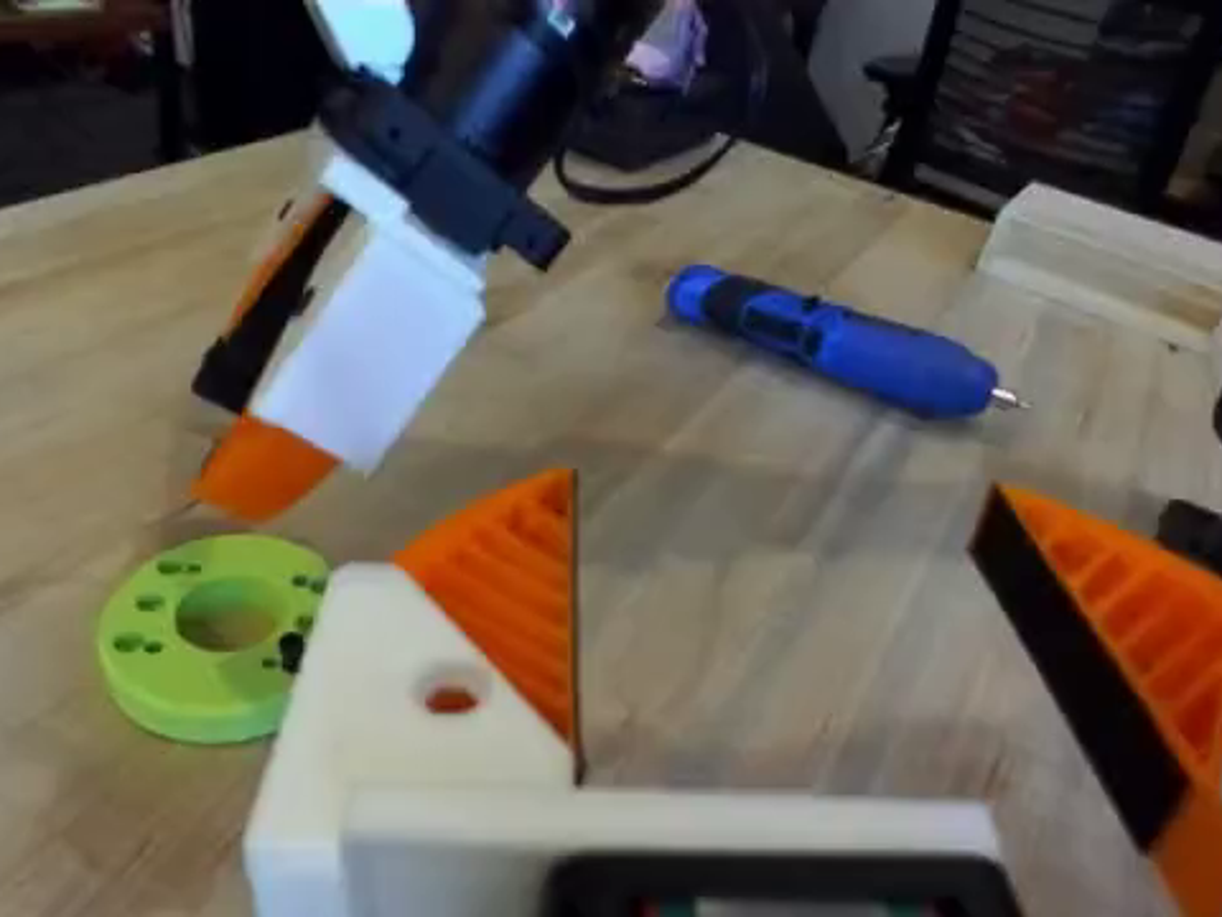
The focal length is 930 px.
Along the camera's viewing axis, the blue screwdriver @ [877, 355] is 54.7 cm out.
To fit around the blue screwdriver @ [877, 355], the fingers should spread 4.1 cm.
The span of the blue screwdriver @ [877, 355] along its longest direction is 23.1 cm.
From where the picture was taken, the green disc @ [225, 594] is about 35.1 cm away.
